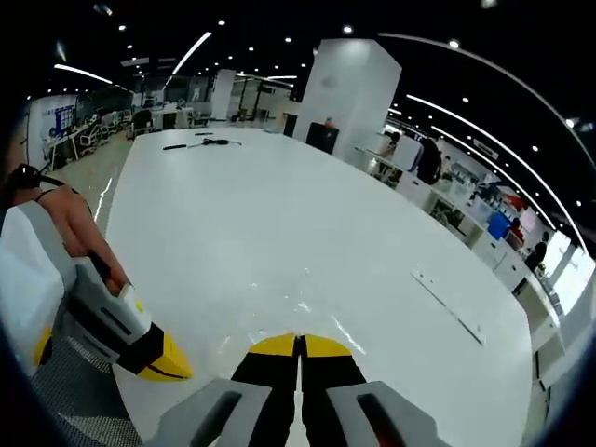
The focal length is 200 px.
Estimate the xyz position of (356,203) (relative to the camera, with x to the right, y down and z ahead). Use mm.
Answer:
(199, -116, 660)

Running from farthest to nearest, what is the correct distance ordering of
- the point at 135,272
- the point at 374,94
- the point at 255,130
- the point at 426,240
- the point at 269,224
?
the point at 374,94 > the point at 255,130 > the point at 426,240 > the point at 269,224 > the point at 135,272

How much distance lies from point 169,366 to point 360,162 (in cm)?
283.6

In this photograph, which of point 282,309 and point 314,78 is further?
point 314,78

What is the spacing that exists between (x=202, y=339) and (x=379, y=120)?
118.65 inches

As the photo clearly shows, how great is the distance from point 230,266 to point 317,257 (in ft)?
0.541

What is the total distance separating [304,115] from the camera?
7.799 ft

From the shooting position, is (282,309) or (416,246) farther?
(416,246)

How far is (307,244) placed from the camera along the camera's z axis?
40.5 cm

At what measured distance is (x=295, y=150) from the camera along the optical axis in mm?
1090

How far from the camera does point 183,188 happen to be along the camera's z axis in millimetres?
455

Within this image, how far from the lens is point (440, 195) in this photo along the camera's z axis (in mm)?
1688

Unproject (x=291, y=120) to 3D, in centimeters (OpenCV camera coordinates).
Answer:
(-11.6, -180.6, 267.3)

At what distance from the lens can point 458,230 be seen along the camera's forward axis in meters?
3.064

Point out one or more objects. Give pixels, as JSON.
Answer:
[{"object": "clear plastic zip bag", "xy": [448, 304]}]

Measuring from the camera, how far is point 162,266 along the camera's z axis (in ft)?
0.844

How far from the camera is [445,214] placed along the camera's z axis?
3.292m

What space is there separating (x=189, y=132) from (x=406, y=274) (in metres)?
1.375
